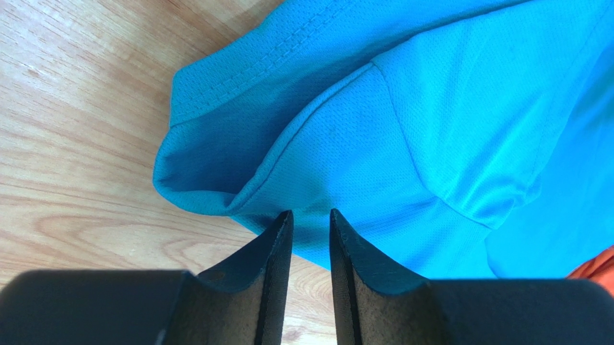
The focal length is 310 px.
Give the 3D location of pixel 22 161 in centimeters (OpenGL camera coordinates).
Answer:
(-8.7, 0.4, -9.3)

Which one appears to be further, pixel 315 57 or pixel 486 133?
pixel 486 133

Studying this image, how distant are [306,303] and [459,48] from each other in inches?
6.77

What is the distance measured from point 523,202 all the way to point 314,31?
0.768ft

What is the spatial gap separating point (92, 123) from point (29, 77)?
1.8cm

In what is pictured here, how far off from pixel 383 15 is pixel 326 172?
6.5cm

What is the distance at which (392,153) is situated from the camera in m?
0.149

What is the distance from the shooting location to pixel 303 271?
186 millimetres

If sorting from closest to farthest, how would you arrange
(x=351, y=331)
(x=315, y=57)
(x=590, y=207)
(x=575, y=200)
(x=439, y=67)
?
(x=351, y=331)
(x=315, y=57)
(x=439, y=67)
(x=575, y=200)
(x=590, y=207)

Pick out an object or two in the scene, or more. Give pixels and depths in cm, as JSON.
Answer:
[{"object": "teal-blue shirt", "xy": [404, 129], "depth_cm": 14.2}]

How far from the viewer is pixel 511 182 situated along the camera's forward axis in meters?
0.223

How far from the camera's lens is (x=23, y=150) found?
0.091 m

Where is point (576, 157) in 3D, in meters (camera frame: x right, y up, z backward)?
(0.220, 0.015, -0.255)

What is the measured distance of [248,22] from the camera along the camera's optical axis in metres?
0.098

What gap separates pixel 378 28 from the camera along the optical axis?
0.378 ft

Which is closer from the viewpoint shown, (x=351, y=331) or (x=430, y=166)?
(x=351, y=331)

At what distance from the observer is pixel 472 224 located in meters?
0.229

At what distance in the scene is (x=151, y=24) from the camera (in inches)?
3.46
